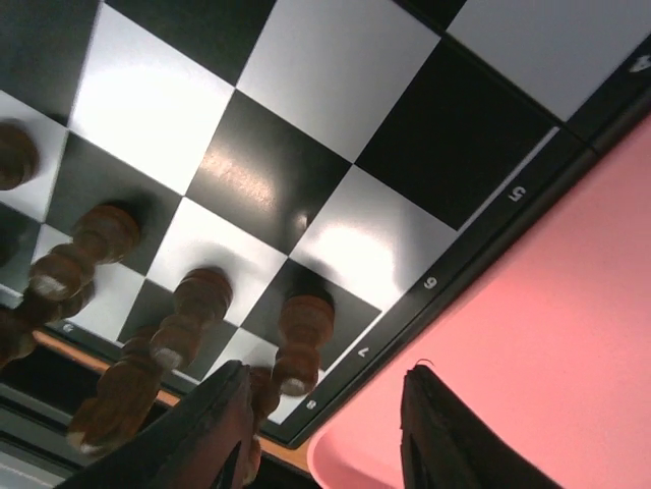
Question: Advance the TCP 60 mm along its approach direction: would it remain short of the pink tray at pixel [549, 336]?
A. Yes
B. No
Answer: B

Question: Determine if the end effector, advanced 21 mm along its pointing direction, would still be short of the brown pawn at pixel [301, 341].
A. No
B. Yes
Answer: A

Question: In the wrist camera image, what side-to-side and up-down translation aligns the tool tip with the brown pawn at pixel [301, 341]? [mm]
Answer: left by 8 mm and up by 4 mm

Question: How much do the fingers need to go left or right to get in line with the pink tray at pixel [549, 336]?
A. right by 71 mm
B. left by 71 mm
Answer: A

